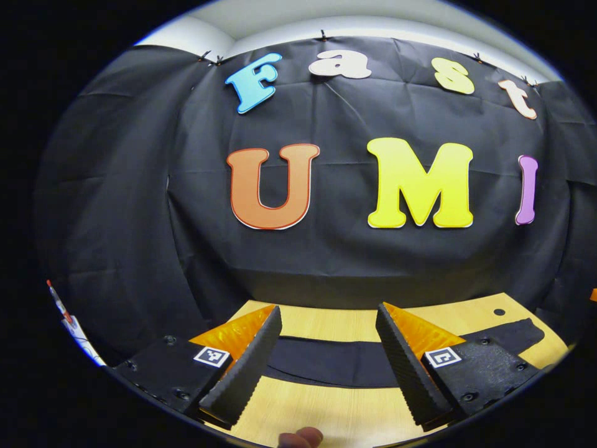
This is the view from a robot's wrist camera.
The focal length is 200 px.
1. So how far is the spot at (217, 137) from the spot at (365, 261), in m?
0.684 meters
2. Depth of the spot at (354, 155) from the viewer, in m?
0.490 meters
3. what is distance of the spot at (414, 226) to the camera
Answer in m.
0.465 meters
